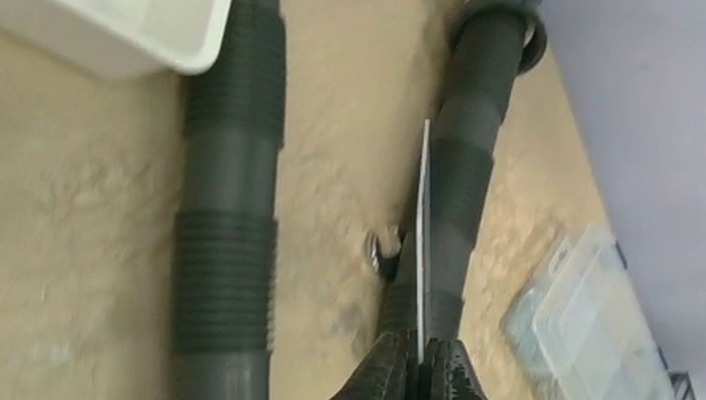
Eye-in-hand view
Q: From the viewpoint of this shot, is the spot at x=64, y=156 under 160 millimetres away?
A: No
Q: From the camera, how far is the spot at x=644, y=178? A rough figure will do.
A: ~660 millimetres
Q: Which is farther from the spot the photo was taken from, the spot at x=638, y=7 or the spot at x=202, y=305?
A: The spot at x=638, y=7
